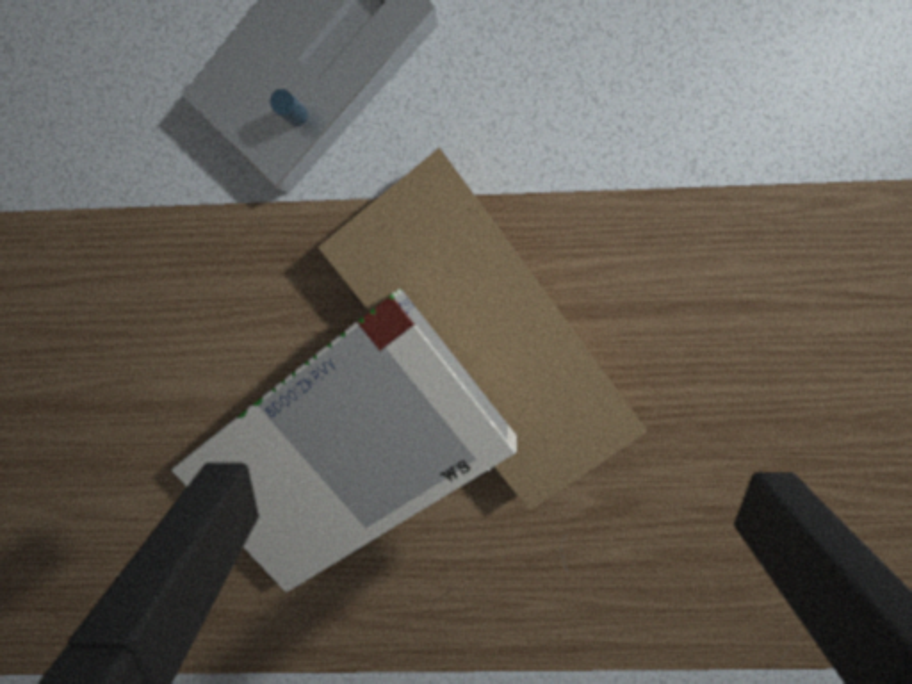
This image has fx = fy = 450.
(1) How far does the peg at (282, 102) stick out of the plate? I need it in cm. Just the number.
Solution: 1.2
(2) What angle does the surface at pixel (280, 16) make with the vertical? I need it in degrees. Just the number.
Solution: 90
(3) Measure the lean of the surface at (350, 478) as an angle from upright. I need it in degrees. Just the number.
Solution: 82
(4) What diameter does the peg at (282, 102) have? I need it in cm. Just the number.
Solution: 0.8
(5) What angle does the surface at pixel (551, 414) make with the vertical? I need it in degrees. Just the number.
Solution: 90
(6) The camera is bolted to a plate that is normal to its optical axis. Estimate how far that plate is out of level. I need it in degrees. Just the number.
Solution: 11
